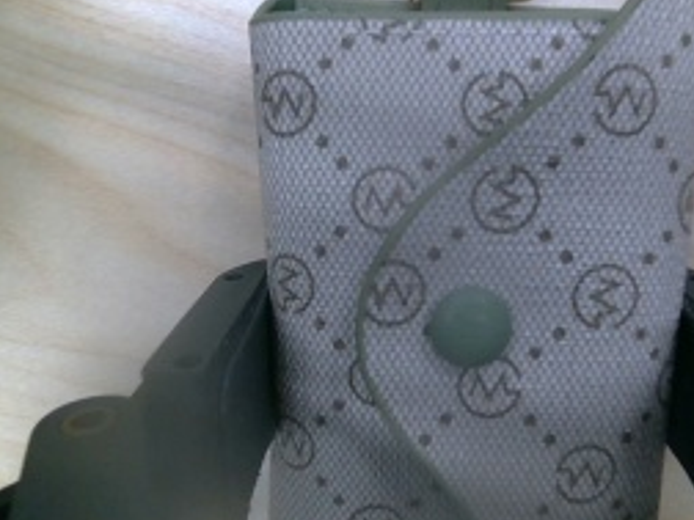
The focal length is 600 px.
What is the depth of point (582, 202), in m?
0.067
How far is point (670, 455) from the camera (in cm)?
11.4
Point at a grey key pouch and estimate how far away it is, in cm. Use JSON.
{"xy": [480, 136], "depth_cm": 6.8}
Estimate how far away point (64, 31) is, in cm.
9.6
